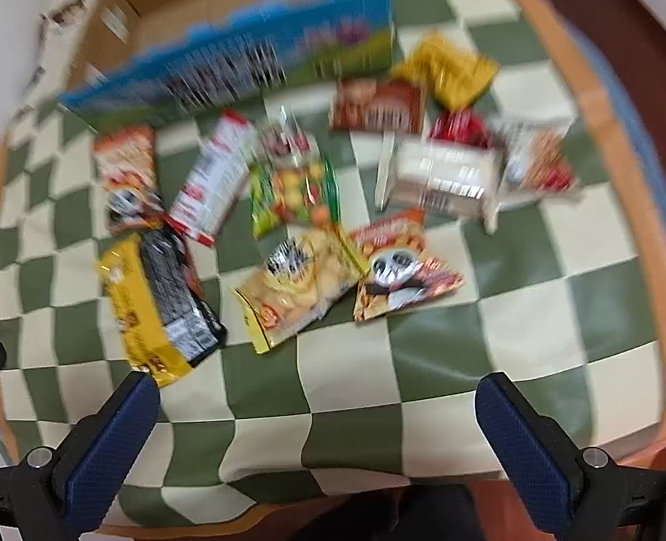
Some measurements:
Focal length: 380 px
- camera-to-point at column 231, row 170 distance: 0.33 metres
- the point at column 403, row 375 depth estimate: 0.27 metres
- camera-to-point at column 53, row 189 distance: 0.38 metres
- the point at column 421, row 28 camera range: 0.33 metres
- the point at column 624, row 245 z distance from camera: 0.26 metres
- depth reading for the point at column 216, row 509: 0.29 metres
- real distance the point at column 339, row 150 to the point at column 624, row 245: 0.27 metres
